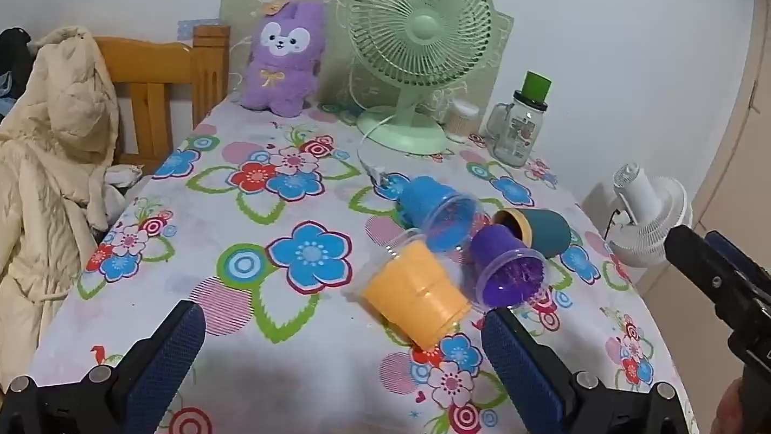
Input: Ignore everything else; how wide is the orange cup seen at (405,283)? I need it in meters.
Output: I'd put it at 0.059 m.
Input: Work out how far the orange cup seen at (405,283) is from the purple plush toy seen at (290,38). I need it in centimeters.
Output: Straight line: 47.7 cm.
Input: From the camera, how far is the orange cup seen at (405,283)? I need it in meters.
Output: About 0.239 m from the camera.
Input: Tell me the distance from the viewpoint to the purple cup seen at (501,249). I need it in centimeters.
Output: Roughly 28.5 cm.
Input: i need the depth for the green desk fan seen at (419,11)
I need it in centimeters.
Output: Close to 38.0 cm.
